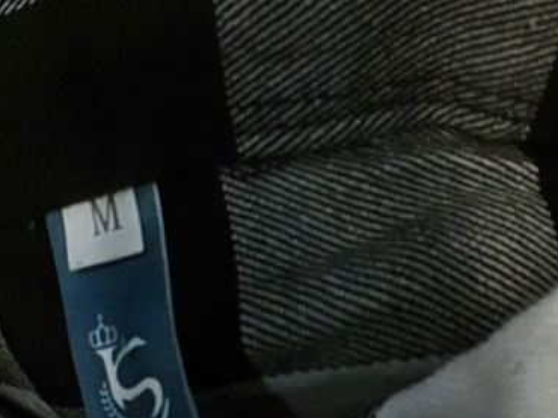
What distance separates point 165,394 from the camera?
0.226 ft

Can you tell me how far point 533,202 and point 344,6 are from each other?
0.04m

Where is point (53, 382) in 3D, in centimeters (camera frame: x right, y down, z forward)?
(-4.0, 2.8, 7.8)

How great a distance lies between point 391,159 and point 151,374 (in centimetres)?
4.5

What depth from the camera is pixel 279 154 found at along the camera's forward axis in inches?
2.64

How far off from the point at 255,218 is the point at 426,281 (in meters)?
0.02

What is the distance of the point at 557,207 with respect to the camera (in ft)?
0.20

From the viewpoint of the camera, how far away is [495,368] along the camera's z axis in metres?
0.05

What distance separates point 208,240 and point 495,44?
1.81 inches

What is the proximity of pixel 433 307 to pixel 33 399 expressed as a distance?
7.1 centimetres

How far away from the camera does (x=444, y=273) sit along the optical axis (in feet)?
0.21

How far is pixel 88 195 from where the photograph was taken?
72 millimetres

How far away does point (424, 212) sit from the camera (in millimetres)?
64

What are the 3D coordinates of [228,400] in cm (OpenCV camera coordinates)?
(-0.8, 2.9, 7.3)

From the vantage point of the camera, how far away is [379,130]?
65mm

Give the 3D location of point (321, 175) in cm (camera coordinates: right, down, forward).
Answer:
(0.6, -0.4, 6.7)

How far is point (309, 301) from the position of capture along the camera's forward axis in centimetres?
6.9

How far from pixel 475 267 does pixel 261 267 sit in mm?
29
